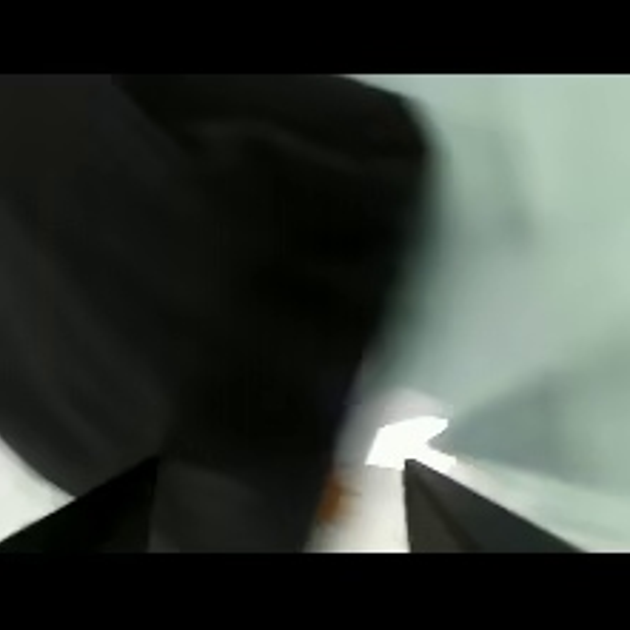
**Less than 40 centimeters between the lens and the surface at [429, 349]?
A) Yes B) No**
A) Yes

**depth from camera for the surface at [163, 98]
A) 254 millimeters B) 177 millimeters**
B) 177 millimeters

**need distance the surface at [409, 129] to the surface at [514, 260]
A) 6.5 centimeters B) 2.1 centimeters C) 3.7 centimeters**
C) 3.7 centimeters

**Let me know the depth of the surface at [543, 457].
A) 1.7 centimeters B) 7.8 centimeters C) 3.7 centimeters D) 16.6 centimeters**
D) 16.6 centimeters

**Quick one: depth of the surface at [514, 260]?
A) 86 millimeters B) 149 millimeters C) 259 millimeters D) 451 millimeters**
B) 149 millimeters

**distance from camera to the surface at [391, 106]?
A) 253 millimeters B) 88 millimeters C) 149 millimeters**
C) 149 millimeters

